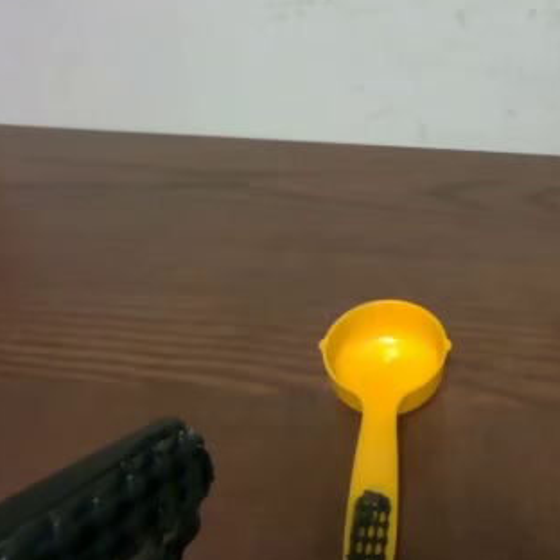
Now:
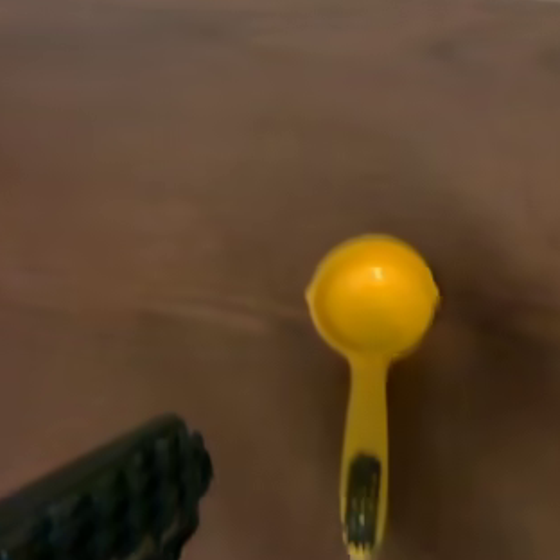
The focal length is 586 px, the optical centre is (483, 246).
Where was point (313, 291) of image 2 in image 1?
[326, 341]
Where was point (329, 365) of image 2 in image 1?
[339, 424]
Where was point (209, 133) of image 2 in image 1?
[237, 250]
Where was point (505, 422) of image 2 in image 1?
[522, 473]
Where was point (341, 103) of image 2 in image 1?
[359, 229]
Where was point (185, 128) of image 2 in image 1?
[217, 246]
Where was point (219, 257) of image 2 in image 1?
[236, 337]
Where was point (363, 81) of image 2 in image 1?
[378, 215]
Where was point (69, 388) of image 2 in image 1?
[64, 445]
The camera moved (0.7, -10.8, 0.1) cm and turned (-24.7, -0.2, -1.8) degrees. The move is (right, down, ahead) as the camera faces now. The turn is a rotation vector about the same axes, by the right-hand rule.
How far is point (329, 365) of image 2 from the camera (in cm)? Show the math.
Same point in image 1: (339, 424)
Lens distortion: small
With the camera's turn undone = (339, 424) rotated by (24.7, 0.2, 1.8) degrees = (344, 161)
Disparity in y = 161 − 365 = -204 px
Pixels from centre = 161 − 246 = -85 px
Depth = (focal length × move down − pixels from centre × move ahead) ÷ disparity = (586 × (-10.8) − (-85) × 0.1) ÷ (-204) = (-6328.8 − (-8.5)) ÷ (-204) = -6320.3 ÷ (-204) = 31.0 cm
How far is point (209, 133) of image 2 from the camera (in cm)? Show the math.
Same point in image 1: (237, 250)
Lens distortion: small
With the camera's turn undone = (237, 250) rotated by (24.7, 0.2, 1.8) degrees = (219, -27)
Disparity in y = -27 − 133 = -160 px
Pixels from centre = -27 − 246 = -273 px
Depth = (focal length × move down − pixels from centre × move ahead) ÷ disparity = (586 × (-10.8) − (-273) × 0.1) ÷ (-160) = (-6328.8 − (-27.3)) ÷ (-160) = -6301.5 ÷ (-160) = 39.4 cm
